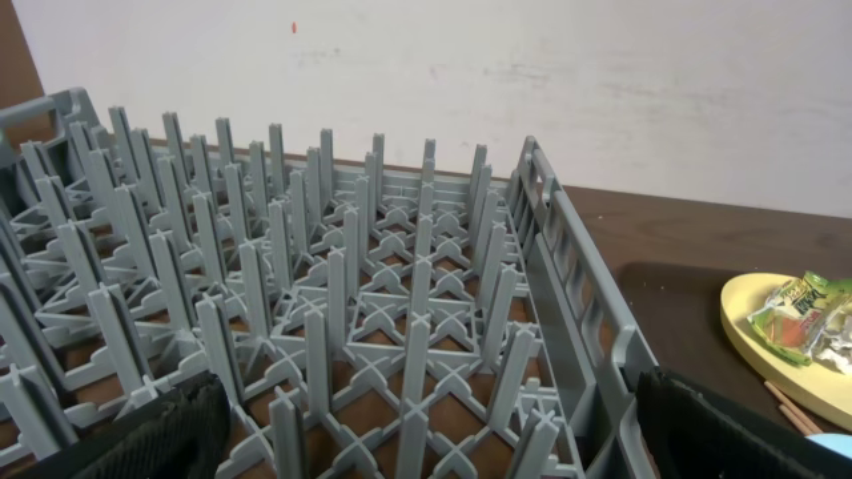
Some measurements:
Which way is the yellow plate near (815,385), left or right of the gripper jaws? Right
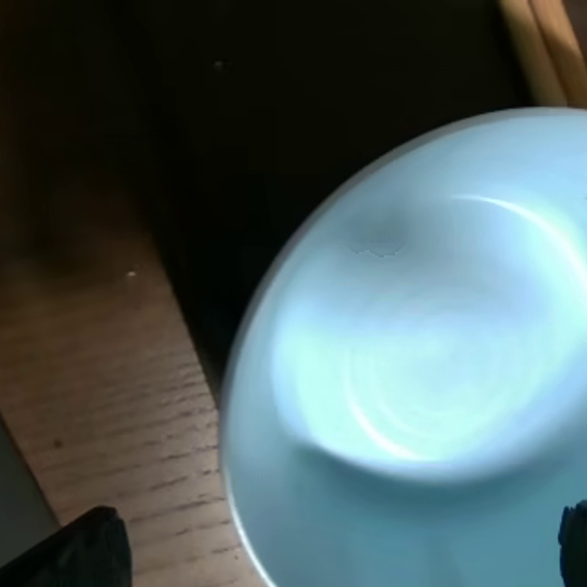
Which way is the bowl near (510,359), left or right of the gripper jaws? Right
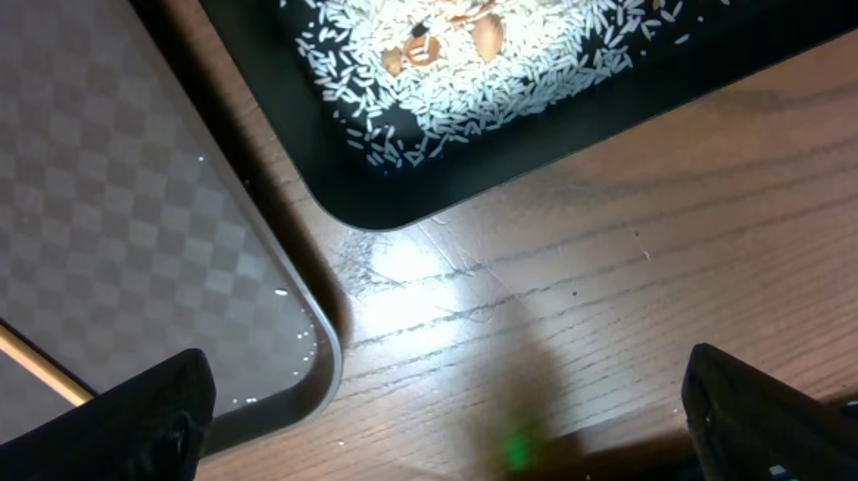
Which way is the black tray near (742,40), left or right of the gripper jaws? Right
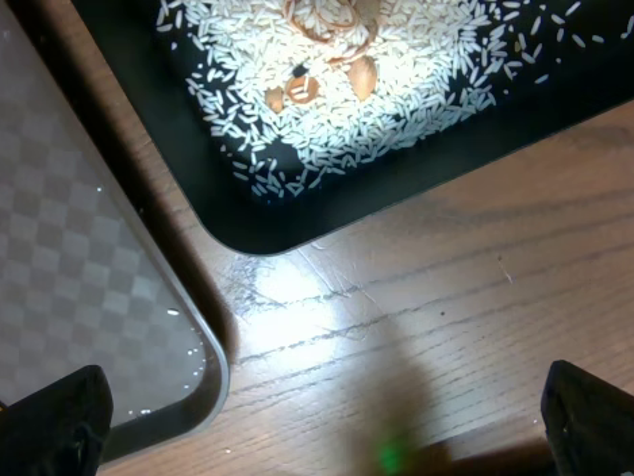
Which way is the black tray near (596,80), left or right of the gripper jaws? Right
